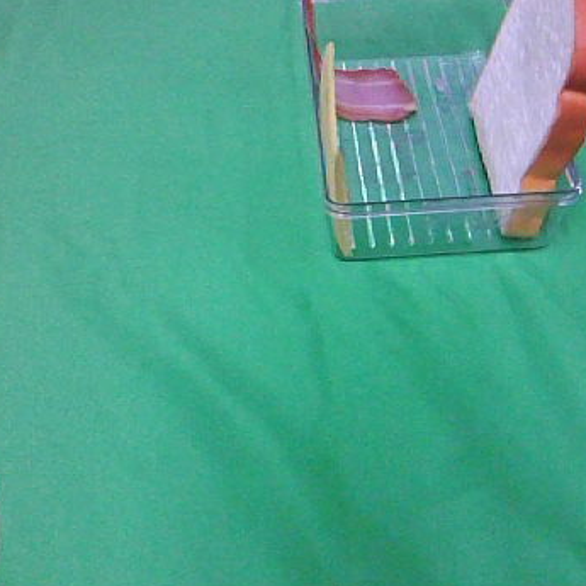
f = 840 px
lateral/vertical alignment correction for the bread slice at <544, 75>
1: left: 4 inches; up: 0 inches
2: right: 4 inches; up: 0 inches
Answer:
2
How far in front of the tool tip does the bread slice at <544, 75> sit along the gripper's axis, ignoring sideways offset?
1: 13 inches
2: 18 inches
3: 6 inches
4: 9 inches
Answer:
1
